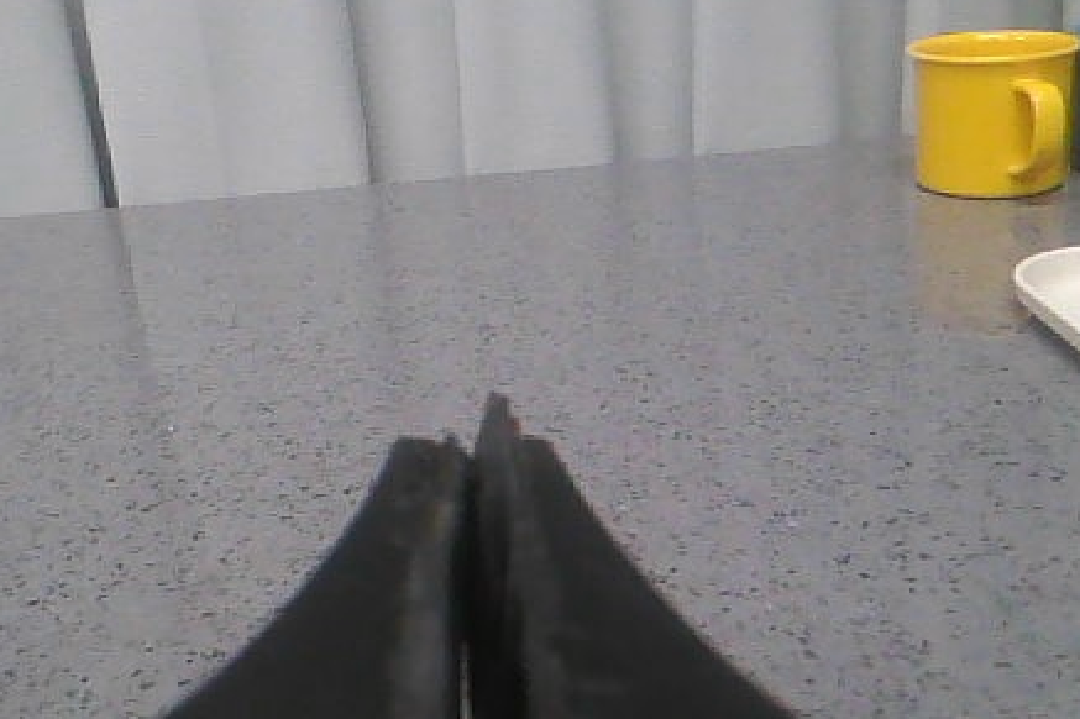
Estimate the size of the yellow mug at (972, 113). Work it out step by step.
Physical span ~ 6.7 cm
Endpoints: (918, 113), (1068, 113)
Span in pixels = 1068 - 918 = 150 px
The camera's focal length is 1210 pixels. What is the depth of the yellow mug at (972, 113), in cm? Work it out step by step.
Distance = focal length * physical span / span in pixels = 1210 * 6.7 / 150 = 54.0 cm
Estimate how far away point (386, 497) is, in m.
0.10
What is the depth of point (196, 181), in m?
0.72
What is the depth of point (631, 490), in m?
0.34
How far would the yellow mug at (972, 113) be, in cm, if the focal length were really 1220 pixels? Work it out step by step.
Distance = focal length * physical span / span in pixels = 1220 * 6.7 / 150 = 54.5 cm
